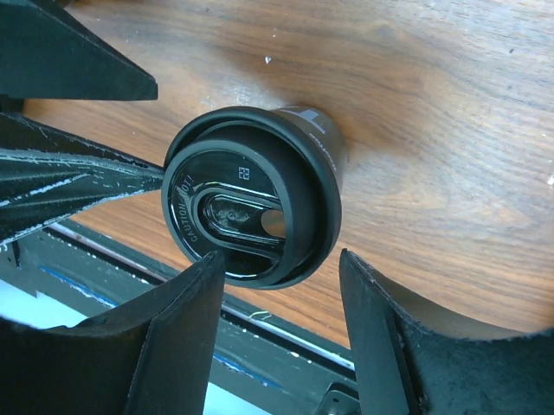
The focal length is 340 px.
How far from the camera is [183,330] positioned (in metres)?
0.086

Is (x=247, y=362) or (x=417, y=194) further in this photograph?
(x=247, y=362)

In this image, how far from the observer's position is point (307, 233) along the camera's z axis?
138 millimetres

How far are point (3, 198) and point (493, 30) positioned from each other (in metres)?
0.234

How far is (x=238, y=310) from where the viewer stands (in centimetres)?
35.0

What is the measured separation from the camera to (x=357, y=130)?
22.1 cm

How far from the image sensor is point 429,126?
206 mm

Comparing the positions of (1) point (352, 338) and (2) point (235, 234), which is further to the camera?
(2) point (235, 234)

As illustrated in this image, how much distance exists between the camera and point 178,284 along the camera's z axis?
0.100 meters

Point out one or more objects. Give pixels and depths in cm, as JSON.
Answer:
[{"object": "lid", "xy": [247, 207], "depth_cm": 14.3}]

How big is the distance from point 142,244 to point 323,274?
189 mm

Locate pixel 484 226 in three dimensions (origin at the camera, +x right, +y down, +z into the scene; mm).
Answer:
(132, 9, 222)

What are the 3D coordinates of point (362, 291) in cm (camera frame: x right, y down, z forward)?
(2.3, 2.3, 10.1)

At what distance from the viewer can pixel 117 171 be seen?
0.137 m

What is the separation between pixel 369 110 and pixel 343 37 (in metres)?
0.045

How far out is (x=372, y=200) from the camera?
0.787ft

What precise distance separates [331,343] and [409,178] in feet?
0.593
